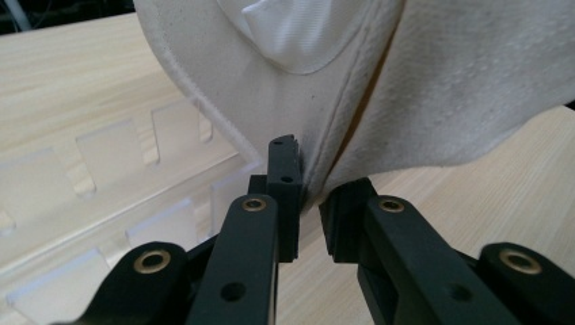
(1) Which is closest to the camera between point <559, 217> and point <323, 157>?
Solution: point <323, 157>
(2) Which is closest to the camera between point <379, 61> and point <332, 199>?
Solution: point <379, 61>
(3) Which is closest to the camera between point <438, 145> and point <82, 248>?
Solution: point <438, 145>
